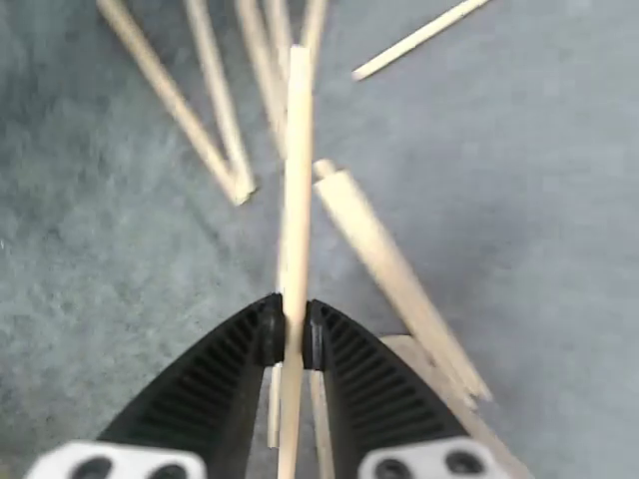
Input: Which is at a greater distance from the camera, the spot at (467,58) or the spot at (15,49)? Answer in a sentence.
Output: Between the spot at (467,58) and the spot at (15,49), the one lying at greater depth is the spot at (467,58).
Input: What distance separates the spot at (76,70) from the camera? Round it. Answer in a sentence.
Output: The spot at (76,70) has a depth from the camera of 20 cm.
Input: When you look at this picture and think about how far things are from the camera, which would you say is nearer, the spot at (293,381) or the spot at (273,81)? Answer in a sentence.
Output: Checking the spot at (293,381) against the spot at (273,81), the one with less depth is the spot at (293,381).
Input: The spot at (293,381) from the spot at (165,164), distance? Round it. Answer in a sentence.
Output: Between the spot at (293,381) and the spot at (165,164), the distance is 13 cm.
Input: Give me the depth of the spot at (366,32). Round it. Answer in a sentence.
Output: The depth at the spot at (366,32) is 22 cm.
